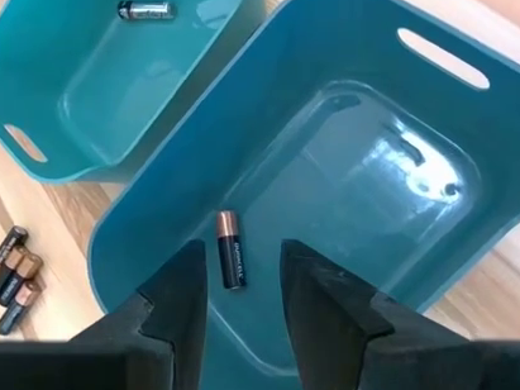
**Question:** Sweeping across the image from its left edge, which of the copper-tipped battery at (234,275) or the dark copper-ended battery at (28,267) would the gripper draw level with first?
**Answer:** the dark copper-ended battery

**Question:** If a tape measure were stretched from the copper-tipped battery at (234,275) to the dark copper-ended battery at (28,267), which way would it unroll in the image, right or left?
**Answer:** left

